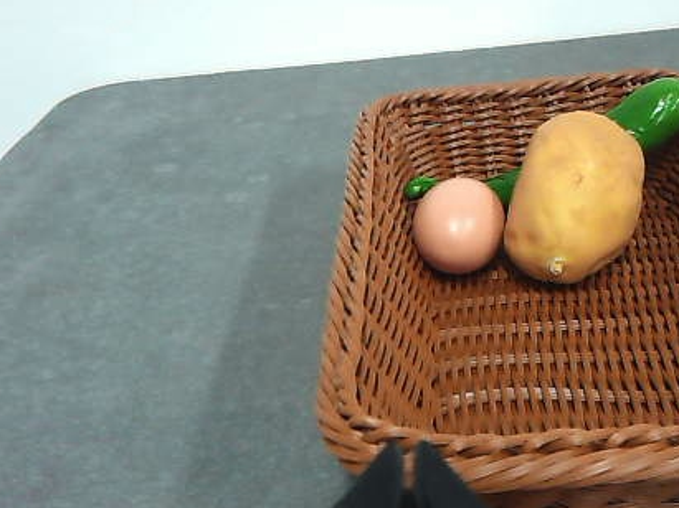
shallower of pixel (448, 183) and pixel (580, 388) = pixel (580, 388)
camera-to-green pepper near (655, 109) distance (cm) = 37.6
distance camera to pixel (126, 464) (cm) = 29.5
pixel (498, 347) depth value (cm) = 31.1
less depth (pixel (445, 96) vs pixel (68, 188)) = pixel (445, 96)
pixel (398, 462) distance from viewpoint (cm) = 11.1
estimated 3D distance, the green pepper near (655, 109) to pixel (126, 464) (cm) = 30.0
